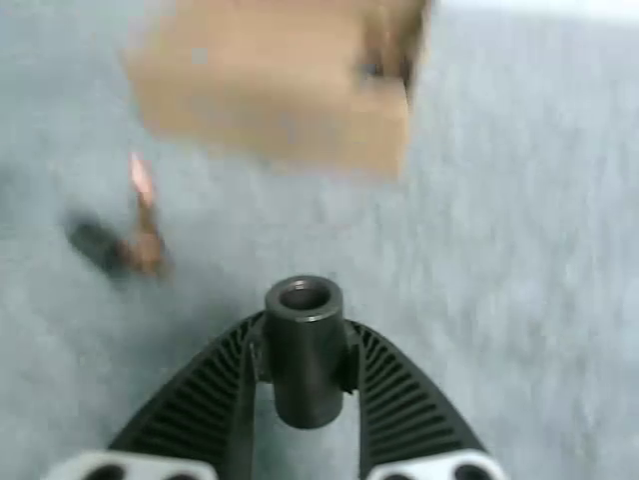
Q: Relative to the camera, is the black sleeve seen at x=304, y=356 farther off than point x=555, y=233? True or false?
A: False.
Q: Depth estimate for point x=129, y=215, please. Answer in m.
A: 0.241
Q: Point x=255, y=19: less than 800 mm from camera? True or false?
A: True.
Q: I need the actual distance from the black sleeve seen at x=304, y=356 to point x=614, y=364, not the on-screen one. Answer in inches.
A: 5.9
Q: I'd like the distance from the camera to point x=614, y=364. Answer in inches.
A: 7.4
